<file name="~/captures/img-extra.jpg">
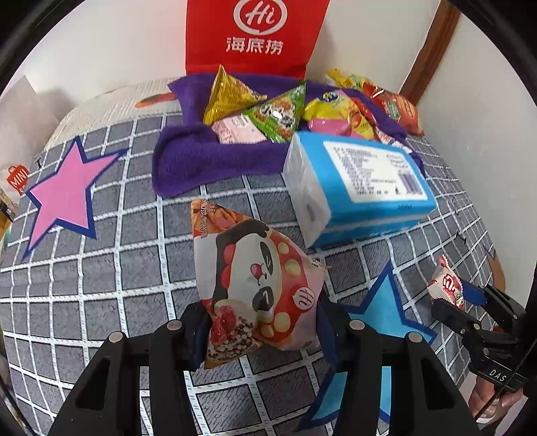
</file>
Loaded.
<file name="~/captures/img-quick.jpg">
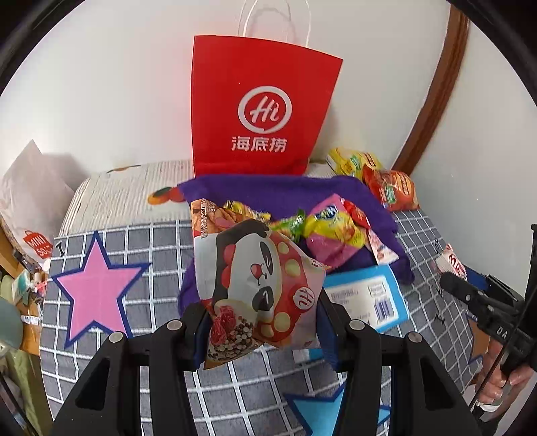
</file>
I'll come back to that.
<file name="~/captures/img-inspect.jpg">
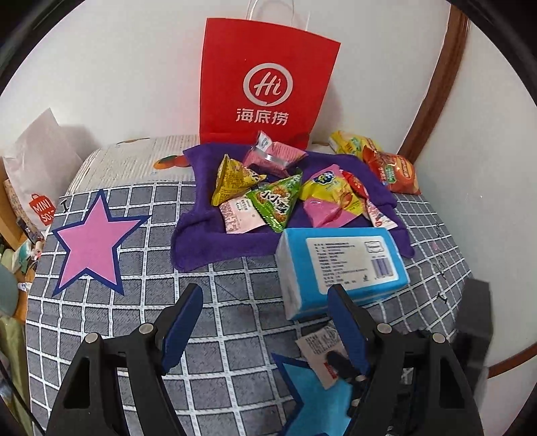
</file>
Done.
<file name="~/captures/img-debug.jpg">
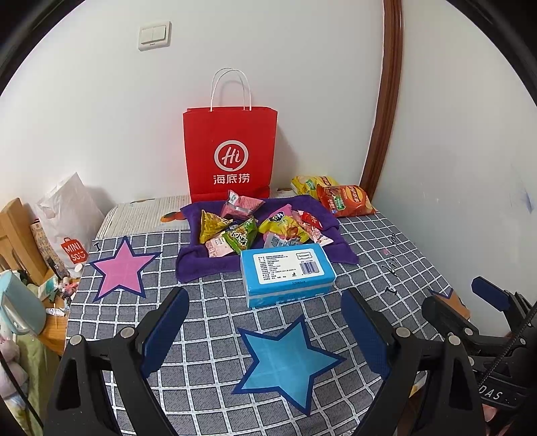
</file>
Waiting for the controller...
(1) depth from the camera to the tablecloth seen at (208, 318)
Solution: About 315 millimetres.
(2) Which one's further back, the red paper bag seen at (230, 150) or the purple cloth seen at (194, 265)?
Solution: The red paper bag.
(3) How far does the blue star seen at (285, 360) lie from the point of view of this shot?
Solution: About 267 millimetres.
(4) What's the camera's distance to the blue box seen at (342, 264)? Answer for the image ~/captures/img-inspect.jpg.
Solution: About 205 millimetres.
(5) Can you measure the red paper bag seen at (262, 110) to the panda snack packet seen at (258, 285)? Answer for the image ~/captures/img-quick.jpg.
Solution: About 283 millimetres.
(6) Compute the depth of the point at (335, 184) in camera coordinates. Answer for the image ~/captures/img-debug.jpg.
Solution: About 674 millimetres.
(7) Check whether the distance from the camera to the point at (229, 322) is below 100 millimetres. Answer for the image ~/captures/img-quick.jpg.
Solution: Yes.
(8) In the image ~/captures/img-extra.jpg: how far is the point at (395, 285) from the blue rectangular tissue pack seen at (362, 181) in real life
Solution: About 111 millimetres.
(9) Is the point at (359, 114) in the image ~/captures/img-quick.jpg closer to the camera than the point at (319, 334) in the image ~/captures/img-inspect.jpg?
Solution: No.
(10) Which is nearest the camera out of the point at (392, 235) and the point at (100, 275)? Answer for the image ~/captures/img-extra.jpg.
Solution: The point at (100, 275).
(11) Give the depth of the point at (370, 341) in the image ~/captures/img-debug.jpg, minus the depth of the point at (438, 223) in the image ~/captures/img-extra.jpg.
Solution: -161 millimetres.
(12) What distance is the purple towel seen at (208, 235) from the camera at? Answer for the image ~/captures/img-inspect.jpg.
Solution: About 224 millimetres.
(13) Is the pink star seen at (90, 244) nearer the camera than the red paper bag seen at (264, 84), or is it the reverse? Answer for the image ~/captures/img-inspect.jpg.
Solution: The pink star.
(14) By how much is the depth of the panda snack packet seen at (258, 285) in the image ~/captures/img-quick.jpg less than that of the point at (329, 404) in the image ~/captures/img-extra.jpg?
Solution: 21 millimetres.
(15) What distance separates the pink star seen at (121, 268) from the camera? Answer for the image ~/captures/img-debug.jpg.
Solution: About 365 millimetres.
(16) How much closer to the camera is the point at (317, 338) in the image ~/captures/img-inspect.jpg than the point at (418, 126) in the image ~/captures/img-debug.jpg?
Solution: 294 millimetres.
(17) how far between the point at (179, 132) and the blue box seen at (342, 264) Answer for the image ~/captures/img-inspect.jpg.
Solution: About 445 millimetres.
